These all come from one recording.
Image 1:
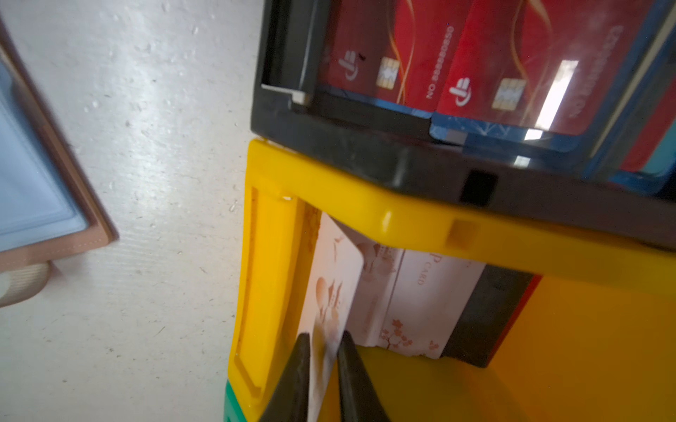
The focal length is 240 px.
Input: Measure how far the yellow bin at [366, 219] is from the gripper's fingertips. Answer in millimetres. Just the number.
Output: 67
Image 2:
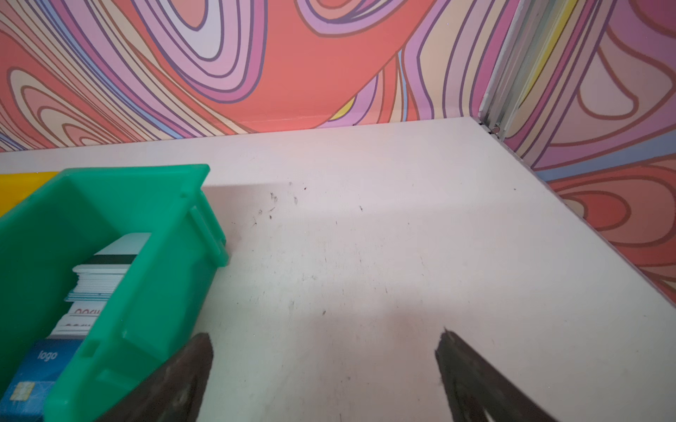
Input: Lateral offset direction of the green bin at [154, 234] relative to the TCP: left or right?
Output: left
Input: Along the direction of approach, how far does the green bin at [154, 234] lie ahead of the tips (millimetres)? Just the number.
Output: 57
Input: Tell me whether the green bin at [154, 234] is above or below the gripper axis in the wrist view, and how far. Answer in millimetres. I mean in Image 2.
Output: 13 up
